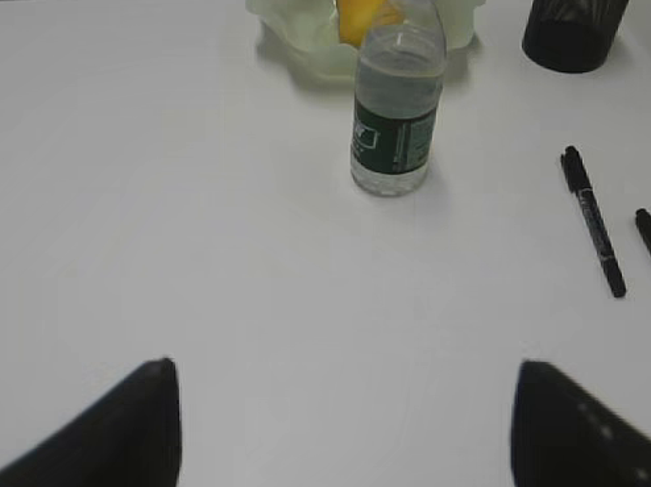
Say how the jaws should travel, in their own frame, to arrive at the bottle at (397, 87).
right 1.5 inches, up 0.6 inches and forward 12.7 inches
